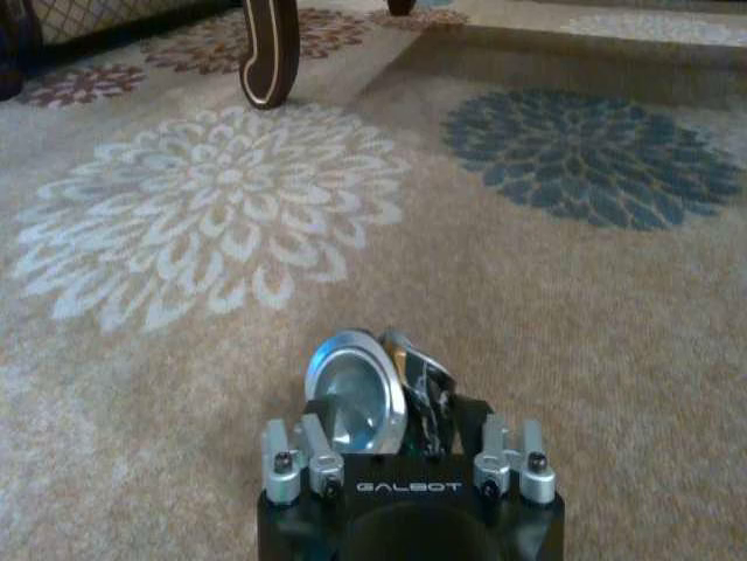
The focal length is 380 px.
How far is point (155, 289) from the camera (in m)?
0.34
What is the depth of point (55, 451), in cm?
24.2
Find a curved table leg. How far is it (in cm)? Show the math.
Pixel: (269, 69)
Edges: (248, 54), (299, 54)
Size in the image = 299 − 248 = 51 px
True size ≈ 8.2 cm
Distance = focal length × true size ÷ size in the image = 380 × 8.2 ÷ 51 = 61.1 cm
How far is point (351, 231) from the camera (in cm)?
39.5
